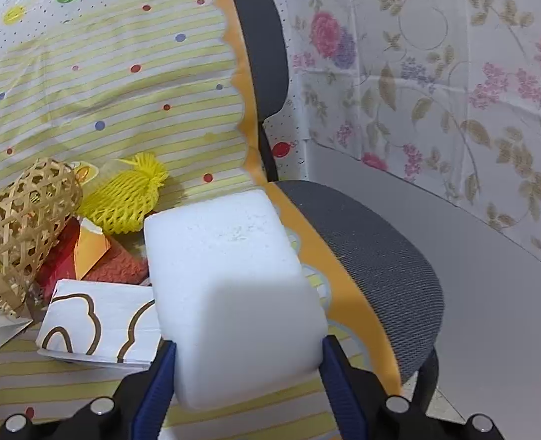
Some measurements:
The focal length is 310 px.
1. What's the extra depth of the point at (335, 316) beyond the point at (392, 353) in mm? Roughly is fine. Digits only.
27
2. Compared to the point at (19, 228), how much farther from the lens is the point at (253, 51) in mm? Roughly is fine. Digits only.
218
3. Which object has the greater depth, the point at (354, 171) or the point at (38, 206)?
point at (354, 171)
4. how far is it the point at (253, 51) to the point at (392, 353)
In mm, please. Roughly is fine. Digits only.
414
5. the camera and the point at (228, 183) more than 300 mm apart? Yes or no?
yes
